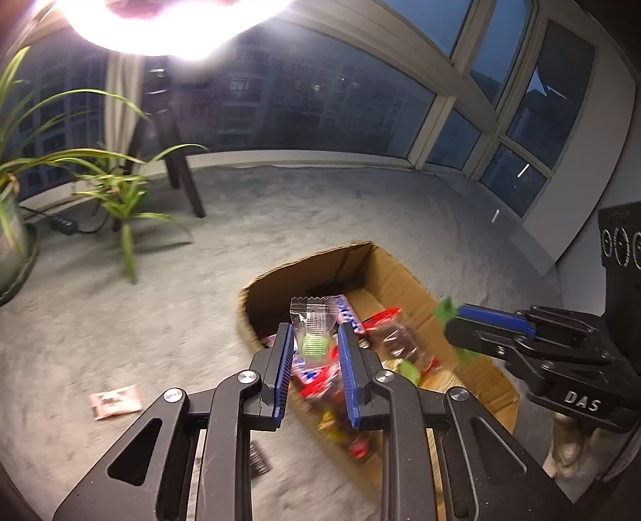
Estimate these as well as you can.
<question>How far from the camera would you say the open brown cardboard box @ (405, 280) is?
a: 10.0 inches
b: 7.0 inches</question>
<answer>a</answer>
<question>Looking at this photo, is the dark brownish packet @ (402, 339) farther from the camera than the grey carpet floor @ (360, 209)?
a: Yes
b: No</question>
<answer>b</answer>
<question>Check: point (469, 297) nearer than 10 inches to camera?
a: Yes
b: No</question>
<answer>b</answer>
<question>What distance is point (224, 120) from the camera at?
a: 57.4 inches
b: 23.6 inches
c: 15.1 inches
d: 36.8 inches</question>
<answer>c</answer>
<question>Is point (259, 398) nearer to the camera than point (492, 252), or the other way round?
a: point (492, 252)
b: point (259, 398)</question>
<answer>b</answer>
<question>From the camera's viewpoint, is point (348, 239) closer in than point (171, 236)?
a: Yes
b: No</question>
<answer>b</answer>
